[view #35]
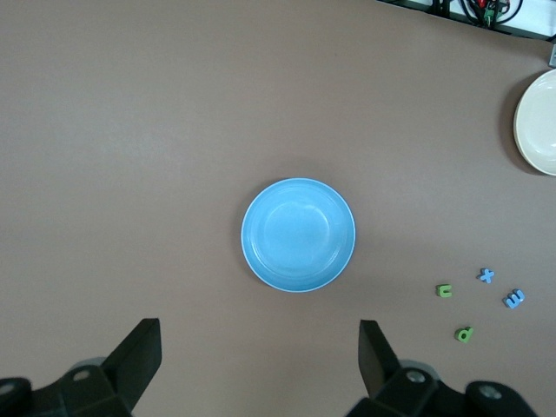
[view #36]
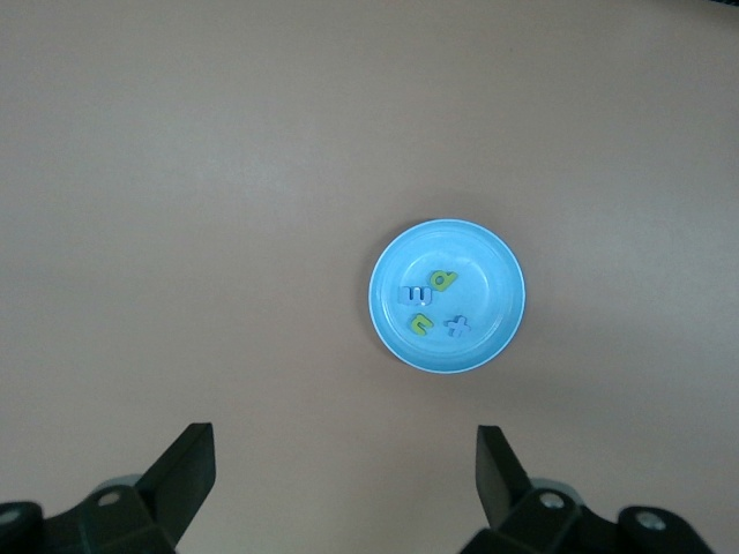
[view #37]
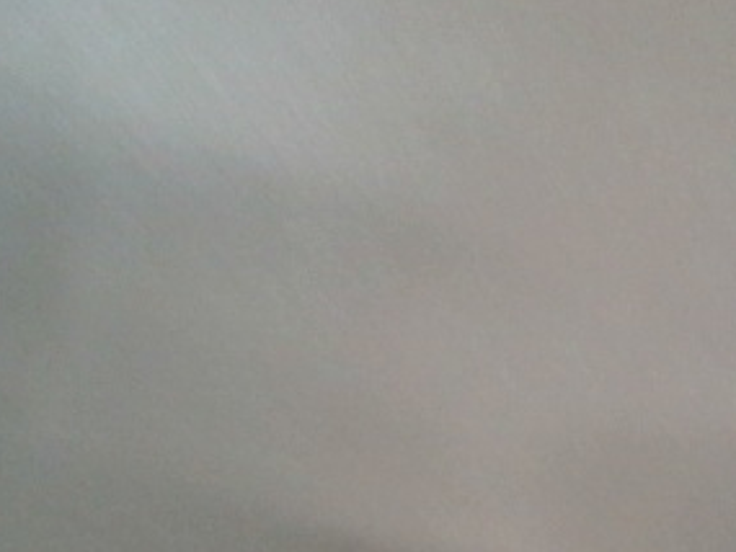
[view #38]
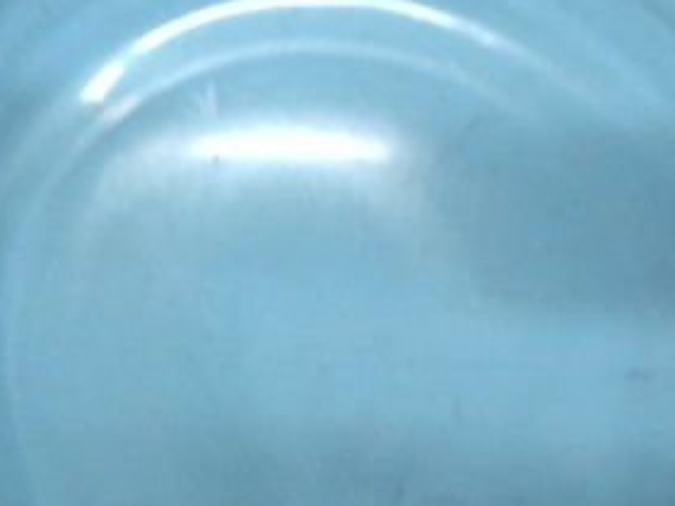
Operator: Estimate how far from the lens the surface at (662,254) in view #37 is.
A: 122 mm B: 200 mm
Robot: B
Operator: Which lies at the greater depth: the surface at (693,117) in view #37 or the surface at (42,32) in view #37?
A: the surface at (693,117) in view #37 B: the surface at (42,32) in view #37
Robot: B
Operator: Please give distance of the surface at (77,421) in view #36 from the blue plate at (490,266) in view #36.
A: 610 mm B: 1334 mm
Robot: A
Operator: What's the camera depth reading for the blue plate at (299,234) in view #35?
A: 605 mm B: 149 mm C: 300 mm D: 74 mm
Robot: A
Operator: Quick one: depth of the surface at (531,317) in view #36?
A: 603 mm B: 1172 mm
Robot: A
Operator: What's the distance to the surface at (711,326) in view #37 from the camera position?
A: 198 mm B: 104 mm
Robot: A
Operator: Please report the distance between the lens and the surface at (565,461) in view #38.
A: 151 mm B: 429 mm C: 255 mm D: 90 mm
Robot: A
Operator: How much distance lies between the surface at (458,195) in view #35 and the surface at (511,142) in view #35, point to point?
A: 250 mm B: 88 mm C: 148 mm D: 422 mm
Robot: C
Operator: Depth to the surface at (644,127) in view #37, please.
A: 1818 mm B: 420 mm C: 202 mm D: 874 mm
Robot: C
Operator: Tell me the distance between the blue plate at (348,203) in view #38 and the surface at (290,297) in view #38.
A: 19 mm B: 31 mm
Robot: A
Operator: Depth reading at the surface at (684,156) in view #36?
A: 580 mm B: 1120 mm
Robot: A
